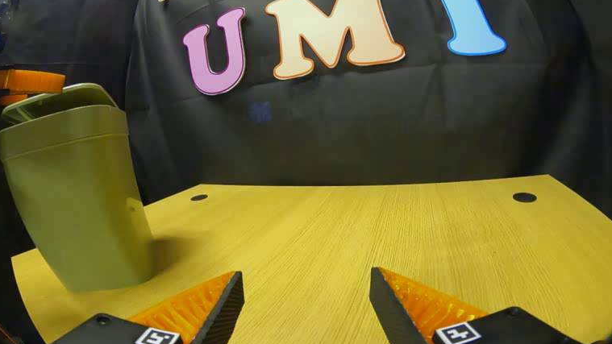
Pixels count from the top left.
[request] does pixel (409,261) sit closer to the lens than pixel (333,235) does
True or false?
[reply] true
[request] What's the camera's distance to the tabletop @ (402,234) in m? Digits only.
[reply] 0.390
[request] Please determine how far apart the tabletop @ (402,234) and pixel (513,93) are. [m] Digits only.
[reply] 0.486
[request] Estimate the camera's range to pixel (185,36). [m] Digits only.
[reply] 0.760
